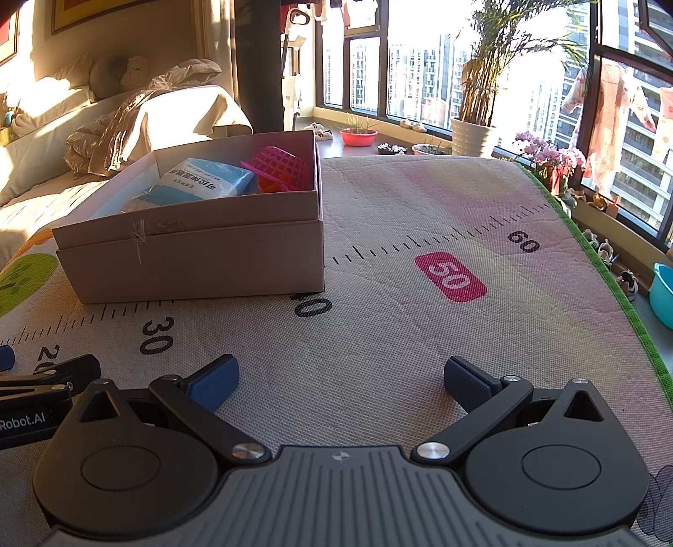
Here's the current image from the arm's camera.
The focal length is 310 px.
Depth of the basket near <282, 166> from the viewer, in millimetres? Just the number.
267

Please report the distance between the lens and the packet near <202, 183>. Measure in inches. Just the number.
8.3

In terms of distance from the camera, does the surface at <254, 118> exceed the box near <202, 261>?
yes

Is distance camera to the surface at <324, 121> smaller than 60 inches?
no

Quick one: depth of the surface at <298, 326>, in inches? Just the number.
7.0

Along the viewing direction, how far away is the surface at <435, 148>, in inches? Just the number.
82.6

